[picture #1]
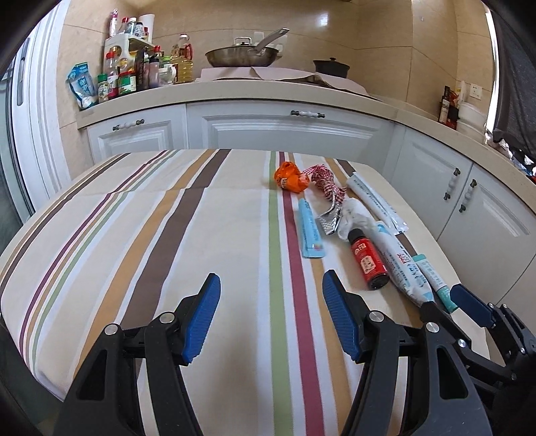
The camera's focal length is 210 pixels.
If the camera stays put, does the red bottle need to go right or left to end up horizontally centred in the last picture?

Left.

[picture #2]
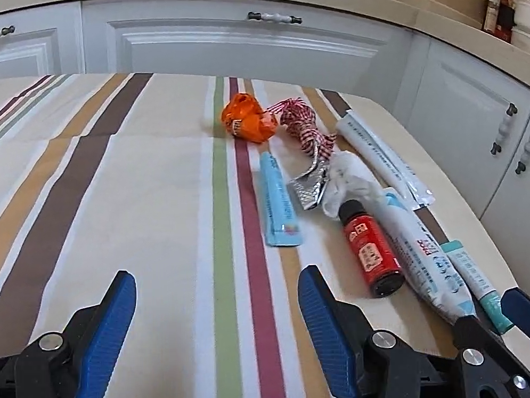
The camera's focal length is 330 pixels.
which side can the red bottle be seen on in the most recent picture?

Right.

